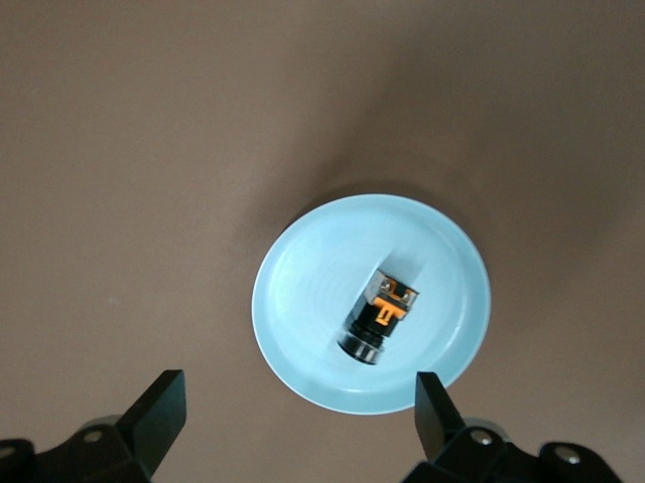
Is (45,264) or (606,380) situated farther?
(606,380)

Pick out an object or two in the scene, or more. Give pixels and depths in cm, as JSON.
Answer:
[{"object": "switch", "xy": [381, 320], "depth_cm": 28.3}, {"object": "plate", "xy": [302, 302], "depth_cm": 31.4}]

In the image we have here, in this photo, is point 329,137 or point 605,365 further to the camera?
point 605,365

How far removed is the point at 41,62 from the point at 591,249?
1.426 feet

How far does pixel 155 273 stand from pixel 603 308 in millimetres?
369

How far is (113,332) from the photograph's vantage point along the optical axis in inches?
12.79

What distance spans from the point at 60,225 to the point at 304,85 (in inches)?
8.56

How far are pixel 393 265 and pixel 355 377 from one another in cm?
10.3

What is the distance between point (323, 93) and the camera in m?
0.28

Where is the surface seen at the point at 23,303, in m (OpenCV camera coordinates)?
(-0.248, 0.047, 0.318)

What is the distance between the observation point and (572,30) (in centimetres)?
27.0

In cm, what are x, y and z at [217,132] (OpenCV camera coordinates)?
(-8.0, -8.4, 28.6)

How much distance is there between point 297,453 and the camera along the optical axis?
0.36 metres

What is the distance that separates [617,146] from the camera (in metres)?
0.29

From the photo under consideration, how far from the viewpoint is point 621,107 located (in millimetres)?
283

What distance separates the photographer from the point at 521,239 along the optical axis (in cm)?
30.7

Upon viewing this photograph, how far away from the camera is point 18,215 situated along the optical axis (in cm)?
30.1

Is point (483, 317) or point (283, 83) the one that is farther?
point (483, 317)
